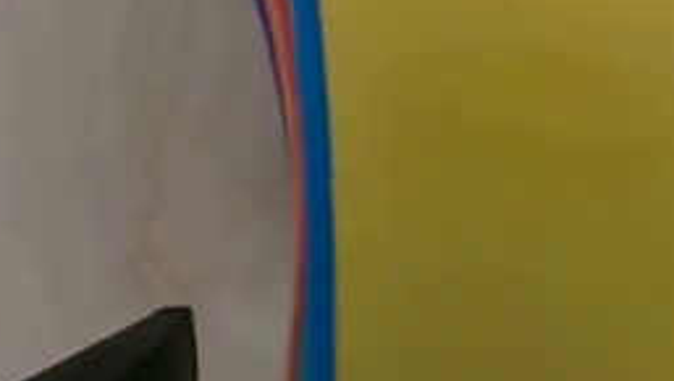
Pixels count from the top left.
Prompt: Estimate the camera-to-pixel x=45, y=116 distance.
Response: 14.9 centimetres

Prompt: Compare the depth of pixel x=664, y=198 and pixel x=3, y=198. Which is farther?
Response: pixel x=3, y=198

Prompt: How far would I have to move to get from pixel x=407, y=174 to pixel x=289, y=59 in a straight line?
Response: 1.4 centimetres

